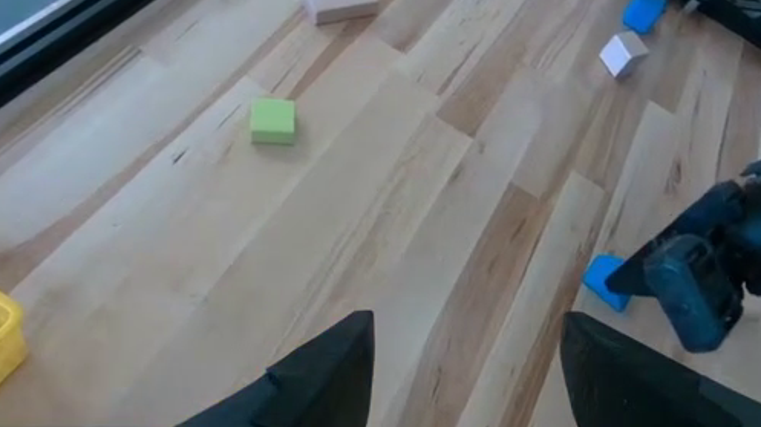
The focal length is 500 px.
Pointing the fingers straight at the light green block at (271, 110) calls for a shift of 12.8 cm to the left and 2.8 cm up.
Measured left/right from the fingertips, the plain tan block at (343, 0) sits 9.0 cm to the left.
In the tool frame, the up-or-down offset from the tool line to the plain tan block at (343, 0) is 11.6 cm up.
